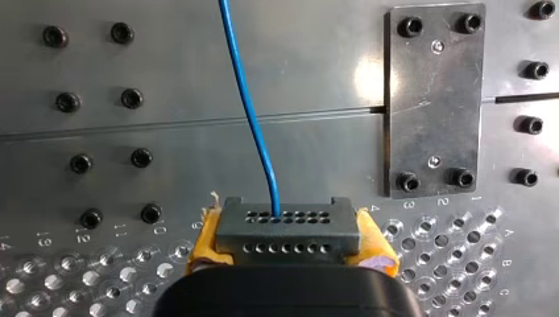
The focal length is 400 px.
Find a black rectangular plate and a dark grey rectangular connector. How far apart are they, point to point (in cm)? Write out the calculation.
Black rectangular plate: pixel (431, 99), depth ≈ 20.9 cm
Dark grey rectangular connector: pixel (288, 227), depth ≈ 11.2 cm
Offset in the image plane ≈ 9.4 cm
Depth offset = 20.9 − 11.2 = 9.7 cm
Distance = √(offset in the image plane² + depth offset²) = √(9.4² + 9.7²) = 13.5 cm
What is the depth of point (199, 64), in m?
0.20
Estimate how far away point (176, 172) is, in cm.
20.9
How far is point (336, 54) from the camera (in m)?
0.20
